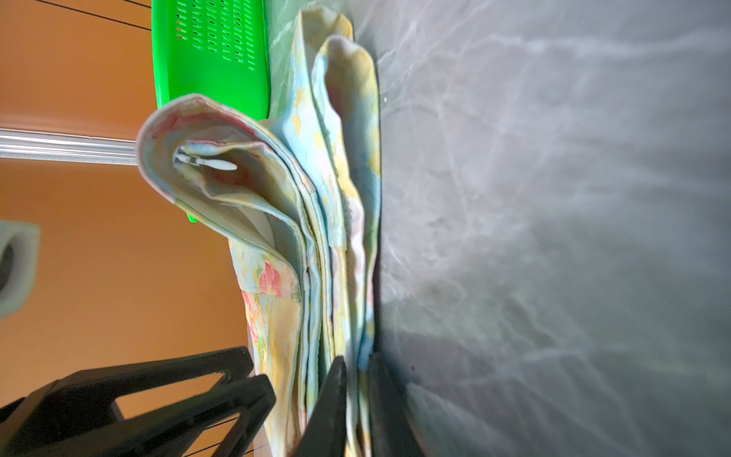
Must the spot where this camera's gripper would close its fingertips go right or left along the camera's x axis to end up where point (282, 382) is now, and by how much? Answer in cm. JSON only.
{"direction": "left", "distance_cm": 4.2}

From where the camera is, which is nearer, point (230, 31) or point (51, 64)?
point (230, 31)

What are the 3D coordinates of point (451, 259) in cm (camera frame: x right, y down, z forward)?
(2.5, 0.9, 6.8)

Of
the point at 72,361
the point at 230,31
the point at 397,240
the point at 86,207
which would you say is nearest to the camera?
the point at 397,240

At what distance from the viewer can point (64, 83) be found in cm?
46.6

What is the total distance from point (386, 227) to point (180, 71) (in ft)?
0.79

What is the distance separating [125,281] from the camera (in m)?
0.57

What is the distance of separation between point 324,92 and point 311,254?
0.06m

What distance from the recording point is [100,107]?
1.733 ft

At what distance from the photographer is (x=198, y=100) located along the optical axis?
0.11 m

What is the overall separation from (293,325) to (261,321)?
0.05m

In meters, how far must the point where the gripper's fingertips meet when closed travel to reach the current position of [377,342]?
0.01

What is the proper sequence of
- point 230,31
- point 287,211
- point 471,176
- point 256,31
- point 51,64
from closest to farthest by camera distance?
1. point 471,176
2. point 287,211
3. point 230,31
4. point 256,31
5. point 51,64

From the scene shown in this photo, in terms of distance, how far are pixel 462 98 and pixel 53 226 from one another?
0.83m

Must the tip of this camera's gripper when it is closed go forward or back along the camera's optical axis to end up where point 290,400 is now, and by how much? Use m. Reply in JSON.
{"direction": "forward", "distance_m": 0.050}

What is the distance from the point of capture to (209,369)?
5.53 inches

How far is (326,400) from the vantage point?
0.07 m

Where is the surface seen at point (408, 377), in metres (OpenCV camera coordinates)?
(0.017, 0.048, 0.085)

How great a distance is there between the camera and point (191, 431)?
9.6 centimetres

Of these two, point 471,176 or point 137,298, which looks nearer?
point 471,176

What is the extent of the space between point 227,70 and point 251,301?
20.8cm

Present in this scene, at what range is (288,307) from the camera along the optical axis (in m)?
0.15

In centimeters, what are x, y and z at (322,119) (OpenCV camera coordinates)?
(-1.3, -3.6, 9.7)

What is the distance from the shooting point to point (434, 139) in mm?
73

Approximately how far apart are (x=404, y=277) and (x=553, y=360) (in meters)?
0.04

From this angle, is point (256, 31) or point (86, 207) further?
point (86, 207)

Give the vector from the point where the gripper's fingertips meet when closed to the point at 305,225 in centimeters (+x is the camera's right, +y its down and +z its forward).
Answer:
(-2.2, -4.9, 1.9)
